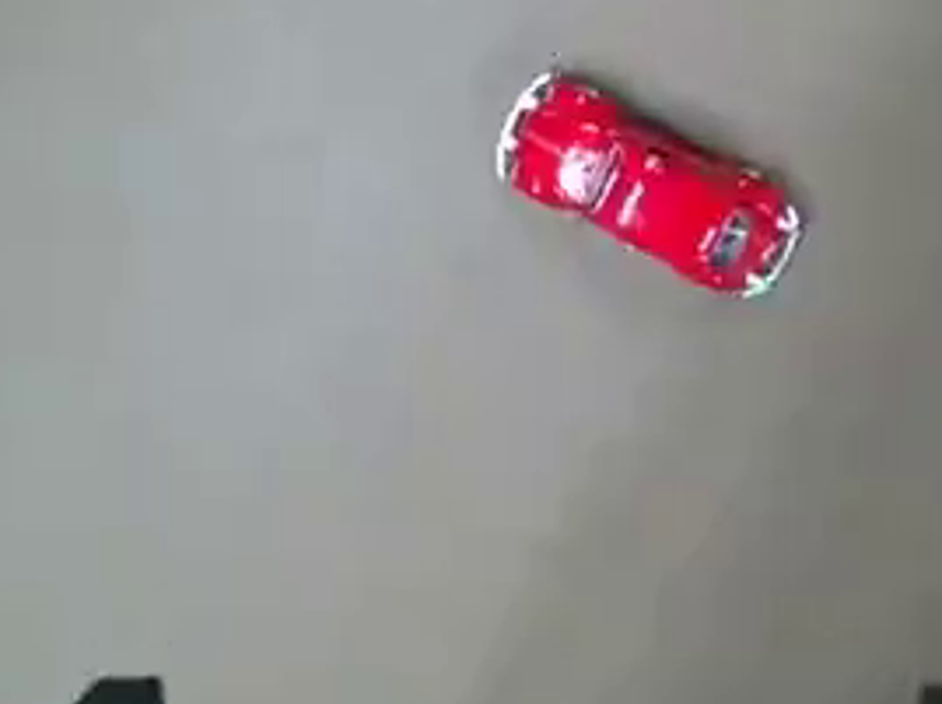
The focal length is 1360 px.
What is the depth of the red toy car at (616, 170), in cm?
51.4
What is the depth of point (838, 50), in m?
0.513
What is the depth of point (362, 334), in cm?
55.1
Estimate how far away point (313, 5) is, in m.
0.522
